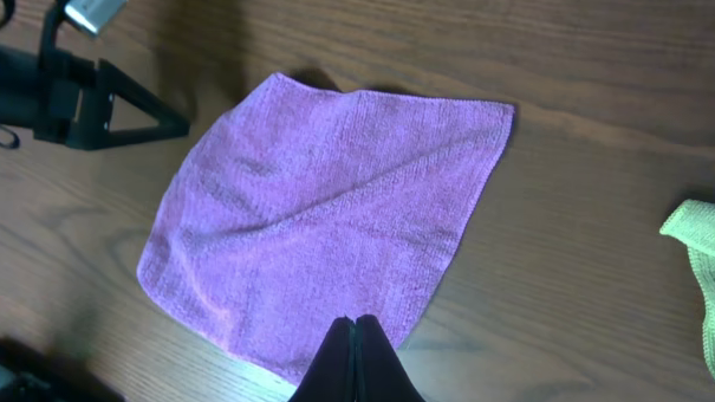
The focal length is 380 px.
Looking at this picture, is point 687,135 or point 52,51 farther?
point 687,135

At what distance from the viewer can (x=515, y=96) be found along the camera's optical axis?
12.38 inches

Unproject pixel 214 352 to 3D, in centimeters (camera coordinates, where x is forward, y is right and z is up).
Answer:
(38.4, -14.6, -15.5)

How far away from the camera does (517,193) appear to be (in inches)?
12.31

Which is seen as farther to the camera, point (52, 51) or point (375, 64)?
point (375, 64)

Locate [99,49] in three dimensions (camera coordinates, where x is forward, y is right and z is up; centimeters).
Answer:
(42.8, -29.3, 17.3)

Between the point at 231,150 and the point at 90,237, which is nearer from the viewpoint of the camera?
the point at 231,150

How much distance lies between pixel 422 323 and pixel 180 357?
25.7 cm

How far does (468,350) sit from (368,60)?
0.873 feet

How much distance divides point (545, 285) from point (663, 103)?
0.529ft

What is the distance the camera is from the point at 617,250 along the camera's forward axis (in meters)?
0.29

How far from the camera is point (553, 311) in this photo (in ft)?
1.00

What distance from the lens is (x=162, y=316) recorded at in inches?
15.79

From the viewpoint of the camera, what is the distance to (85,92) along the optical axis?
26.6 cm

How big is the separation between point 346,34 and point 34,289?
470 mm

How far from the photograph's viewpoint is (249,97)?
37.2 centimetres

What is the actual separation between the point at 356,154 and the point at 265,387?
0.792 feet

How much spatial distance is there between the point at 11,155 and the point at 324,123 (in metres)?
0.41

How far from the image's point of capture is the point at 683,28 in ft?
0.94

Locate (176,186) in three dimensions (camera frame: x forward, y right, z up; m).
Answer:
(0.392, -0.187, 0.015)

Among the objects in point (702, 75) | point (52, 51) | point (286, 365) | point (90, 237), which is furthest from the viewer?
point (90, 237)

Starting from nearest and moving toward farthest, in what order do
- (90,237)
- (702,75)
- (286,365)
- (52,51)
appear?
(52,51) → (702,75) → (286,365) → (90,237)

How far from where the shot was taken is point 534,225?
1.014 ft
